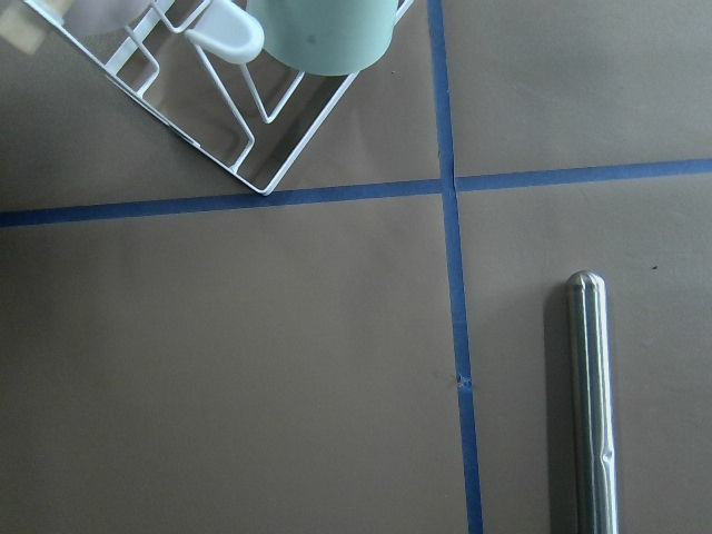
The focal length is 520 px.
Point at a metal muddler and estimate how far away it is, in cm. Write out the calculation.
Position in the image: (586, 316)
Edge pixels: (575, 403), (611, 402)
Size in pixels = √((611 - 575)² + (403 - 402)²) = 36 px
True size ≈ 2.3 cm
Depth = focal length × true size / size in pixels = 520 × 2.3 / 36 = 33.2 cm
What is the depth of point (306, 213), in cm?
34.6
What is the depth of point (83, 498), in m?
0.341
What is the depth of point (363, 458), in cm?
34.6
